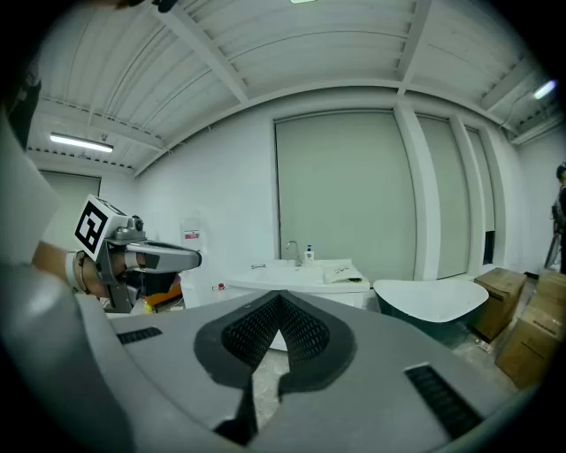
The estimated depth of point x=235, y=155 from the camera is 1.53 m.
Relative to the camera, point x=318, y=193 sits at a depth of 1.42 m.
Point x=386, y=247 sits 1.22 m from the camera.
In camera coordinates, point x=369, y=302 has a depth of 1.09 m.
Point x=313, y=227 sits 1.44 m from the camera.
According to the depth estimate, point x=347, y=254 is 1.34 m from the camera.
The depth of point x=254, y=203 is 1.45 m.
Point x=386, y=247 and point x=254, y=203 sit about 1.54 m from each other.
